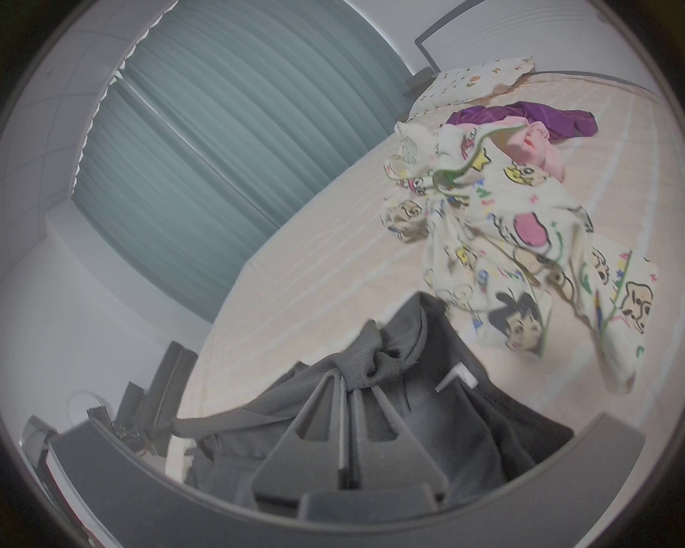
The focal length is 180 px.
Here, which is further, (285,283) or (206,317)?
(206,317)

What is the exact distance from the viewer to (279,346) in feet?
1.03

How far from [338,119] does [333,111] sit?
0.07 meters

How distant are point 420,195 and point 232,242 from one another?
1.77 meters

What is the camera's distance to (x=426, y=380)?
0.380 ft

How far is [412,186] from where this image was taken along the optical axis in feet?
0.70

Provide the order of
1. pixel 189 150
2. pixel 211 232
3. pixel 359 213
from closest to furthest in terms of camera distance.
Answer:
pixel 359 213 → pixel 189 150 → pixel 211 232

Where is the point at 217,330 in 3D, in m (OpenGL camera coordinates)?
(-0.547, -0.247, -0.703)

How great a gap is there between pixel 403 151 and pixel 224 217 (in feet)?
5.45

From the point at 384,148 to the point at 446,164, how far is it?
2.676ft

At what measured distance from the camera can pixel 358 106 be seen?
109.4 centimetres

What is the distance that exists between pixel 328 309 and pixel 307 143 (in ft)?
4.63

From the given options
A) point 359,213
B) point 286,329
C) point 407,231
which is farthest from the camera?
point 359,213

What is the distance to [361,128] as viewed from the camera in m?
1.20

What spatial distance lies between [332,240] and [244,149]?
132.8cm

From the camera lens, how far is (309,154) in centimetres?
125.8

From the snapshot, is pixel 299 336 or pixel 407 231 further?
pixel 299 336

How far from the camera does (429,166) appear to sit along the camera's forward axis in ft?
0.61

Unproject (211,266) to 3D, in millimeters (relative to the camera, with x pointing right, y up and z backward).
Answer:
(-1351, 80, -1664)

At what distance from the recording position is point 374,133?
122.7 cm

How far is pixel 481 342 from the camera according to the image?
12.1 cm

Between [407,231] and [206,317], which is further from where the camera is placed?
[206,317]

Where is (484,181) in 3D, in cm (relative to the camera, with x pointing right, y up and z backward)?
(11.7, 7.6, -11.8)
